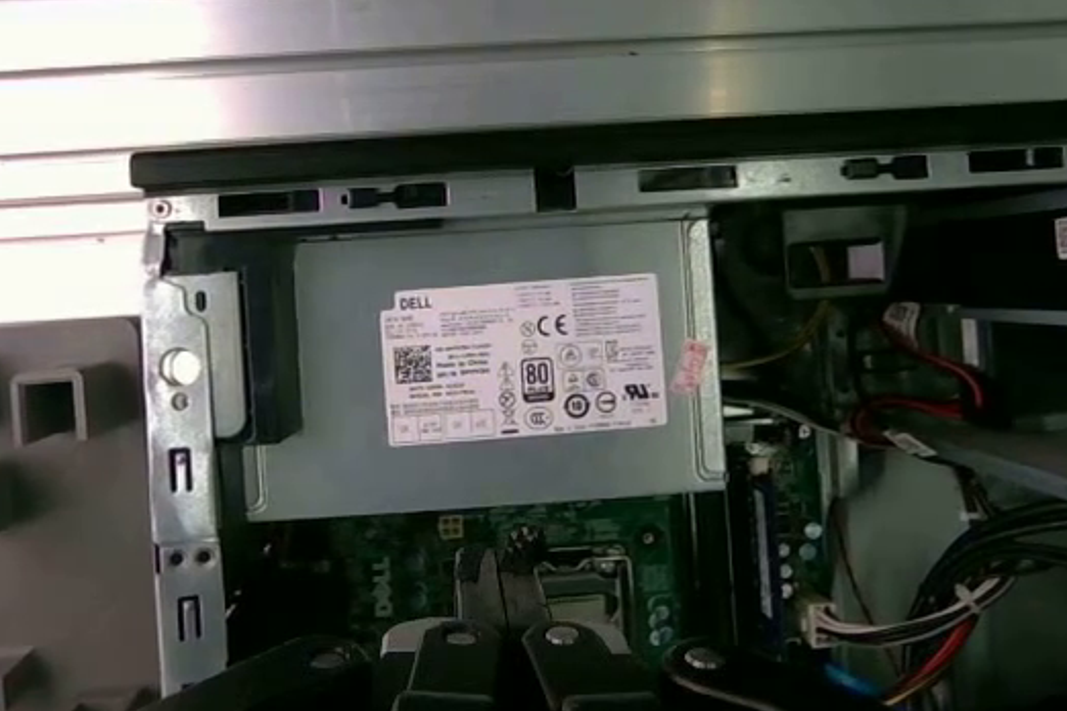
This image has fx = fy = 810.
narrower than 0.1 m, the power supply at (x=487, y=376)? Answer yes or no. yes
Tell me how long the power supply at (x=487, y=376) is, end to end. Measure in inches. about 4.5 in
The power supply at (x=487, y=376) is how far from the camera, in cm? about 22.3 cm
